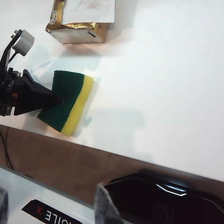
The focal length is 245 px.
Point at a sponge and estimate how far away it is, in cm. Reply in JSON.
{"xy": [68, 102], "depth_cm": 40.5}
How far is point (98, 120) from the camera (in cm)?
39.1
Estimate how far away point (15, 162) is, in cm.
161.4
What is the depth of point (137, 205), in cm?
100.2
